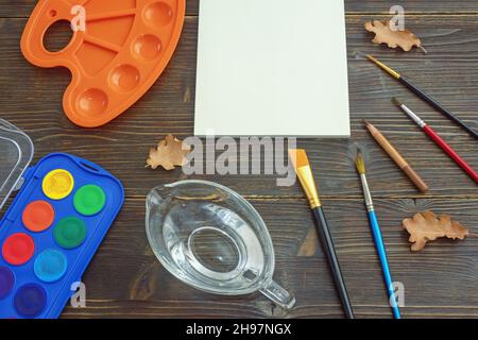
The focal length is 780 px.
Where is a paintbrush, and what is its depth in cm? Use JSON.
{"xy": [321, 224], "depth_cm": 66.4}
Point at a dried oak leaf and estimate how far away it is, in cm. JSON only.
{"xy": [432, 228], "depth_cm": 65.8}
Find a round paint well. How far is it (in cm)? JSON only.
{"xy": [50, 266], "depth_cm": 66.5}
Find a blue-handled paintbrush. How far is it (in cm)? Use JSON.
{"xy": [377, 236], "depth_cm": 66.0}
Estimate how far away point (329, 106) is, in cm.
69.6
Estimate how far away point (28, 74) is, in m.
0.724
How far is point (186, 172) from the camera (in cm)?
68.8
